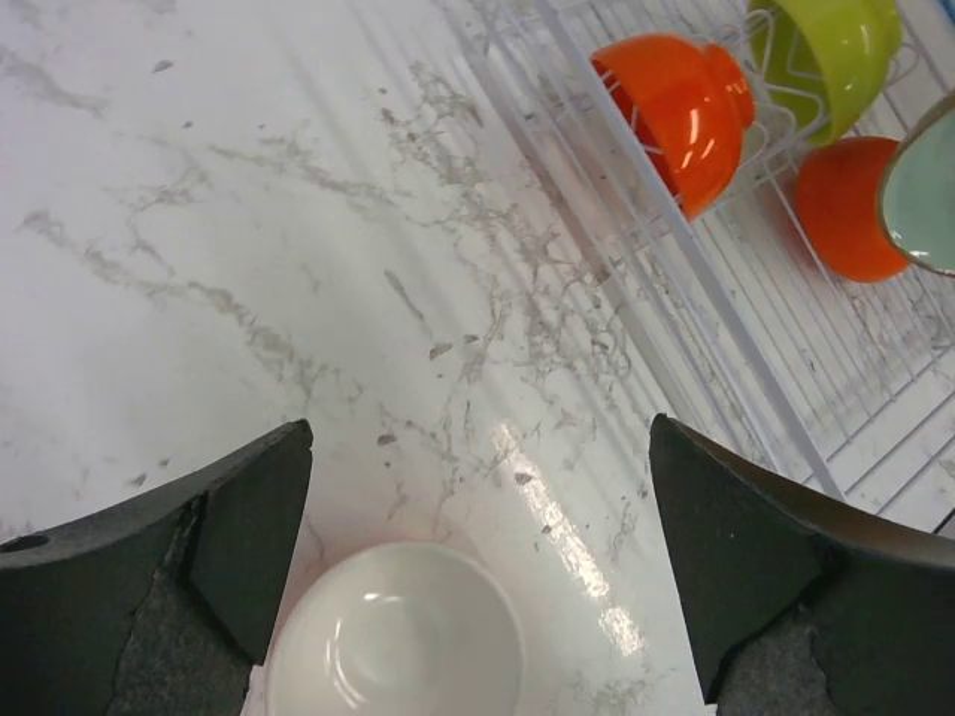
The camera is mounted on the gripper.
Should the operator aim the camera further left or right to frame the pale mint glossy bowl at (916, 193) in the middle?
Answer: Right.
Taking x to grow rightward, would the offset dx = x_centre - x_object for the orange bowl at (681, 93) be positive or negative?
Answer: Negative.
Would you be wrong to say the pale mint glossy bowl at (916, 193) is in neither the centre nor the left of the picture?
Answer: No.
